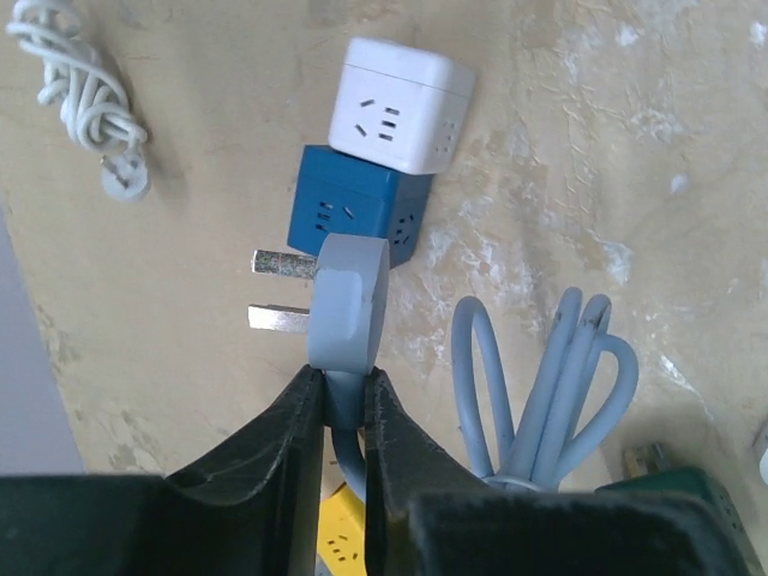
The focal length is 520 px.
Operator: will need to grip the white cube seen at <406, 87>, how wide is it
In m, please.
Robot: ~0.068 m
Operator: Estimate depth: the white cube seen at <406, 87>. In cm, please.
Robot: ~24.6 cm
